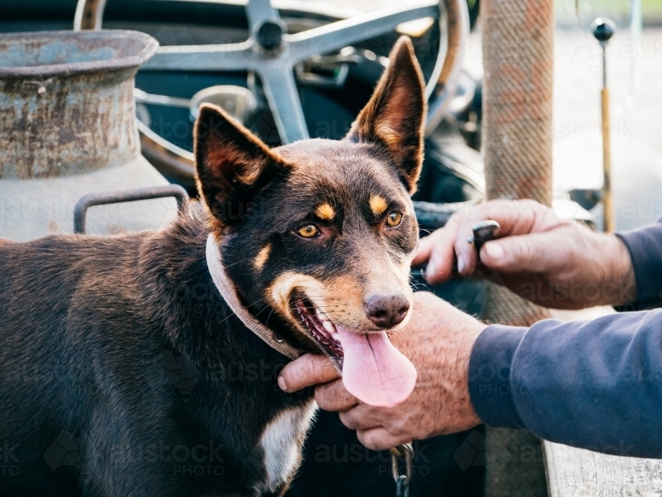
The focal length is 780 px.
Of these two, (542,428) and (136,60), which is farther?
(136,60)

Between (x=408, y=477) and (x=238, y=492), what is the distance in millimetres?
441

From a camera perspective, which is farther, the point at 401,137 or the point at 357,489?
the point at 357,489

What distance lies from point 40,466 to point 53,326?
37 cm

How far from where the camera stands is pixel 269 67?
3577 mm

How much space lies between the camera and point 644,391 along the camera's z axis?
1.68m

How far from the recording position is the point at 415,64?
2.00 meters

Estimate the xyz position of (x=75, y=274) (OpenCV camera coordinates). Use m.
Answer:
(-0.68, 0.07, 2.05)

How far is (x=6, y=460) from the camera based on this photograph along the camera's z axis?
2025 millimetres

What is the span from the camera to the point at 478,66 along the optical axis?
639 cm

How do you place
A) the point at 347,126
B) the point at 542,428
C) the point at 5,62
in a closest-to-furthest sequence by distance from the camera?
1. the point at 542,428
2. the point at 5,62
3. the point at 347,126

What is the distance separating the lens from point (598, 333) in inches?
71.0

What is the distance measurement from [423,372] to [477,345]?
0.16m

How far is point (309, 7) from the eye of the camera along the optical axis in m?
4.94

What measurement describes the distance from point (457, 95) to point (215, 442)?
3.64 meters

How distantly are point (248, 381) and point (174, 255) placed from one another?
1.25 feet

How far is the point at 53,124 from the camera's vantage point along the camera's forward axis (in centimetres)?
239

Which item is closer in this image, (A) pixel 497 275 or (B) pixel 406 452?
(B) pixel 406 452

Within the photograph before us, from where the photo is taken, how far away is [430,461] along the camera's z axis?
3110 mm

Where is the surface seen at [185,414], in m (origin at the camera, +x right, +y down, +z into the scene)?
(-0.36, 0.41, 1.90)

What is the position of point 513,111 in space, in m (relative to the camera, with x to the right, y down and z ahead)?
(0.73, -0.55, 3.11)

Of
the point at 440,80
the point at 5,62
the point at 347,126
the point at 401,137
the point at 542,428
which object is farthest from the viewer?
the point at 347,126

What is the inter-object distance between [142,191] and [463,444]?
5.59 ft
